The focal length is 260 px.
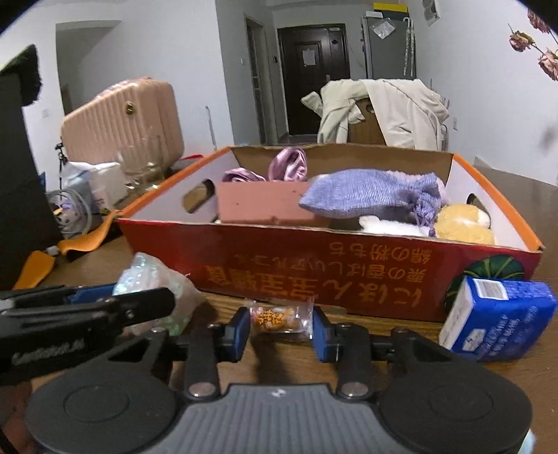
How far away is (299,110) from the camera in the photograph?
416.1 centimetres

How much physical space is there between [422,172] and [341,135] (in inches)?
29.24

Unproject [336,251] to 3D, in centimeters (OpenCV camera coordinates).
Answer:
(3.2, 0.0, 14.6)

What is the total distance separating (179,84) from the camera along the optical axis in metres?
2.270

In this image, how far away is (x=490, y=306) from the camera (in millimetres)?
100

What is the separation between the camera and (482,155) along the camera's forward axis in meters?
1.007

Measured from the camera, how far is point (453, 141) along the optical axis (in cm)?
139.1

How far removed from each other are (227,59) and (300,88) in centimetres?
214.6

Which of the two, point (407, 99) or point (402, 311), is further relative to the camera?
point (407, 99)

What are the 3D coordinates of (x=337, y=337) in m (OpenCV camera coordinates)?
(0.022, 0.033, 0.097)

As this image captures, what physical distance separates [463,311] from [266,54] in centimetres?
439.7

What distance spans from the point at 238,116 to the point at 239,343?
9.932ft

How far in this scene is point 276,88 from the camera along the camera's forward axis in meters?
3.748

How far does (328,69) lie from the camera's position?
3.583m

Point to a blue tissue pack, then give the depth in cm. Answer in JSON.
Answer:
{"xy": [495, 320], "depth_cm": 10.1}

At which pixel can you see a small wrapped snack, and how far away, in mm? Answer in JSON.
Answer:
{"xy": [279, 319], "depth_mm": 144}

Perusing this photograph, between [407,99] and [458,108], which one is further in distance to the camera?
[458,108]

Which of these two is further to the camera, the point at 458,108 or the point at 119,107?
the point at 458,108

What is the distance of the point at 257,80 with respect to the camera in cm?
316.0
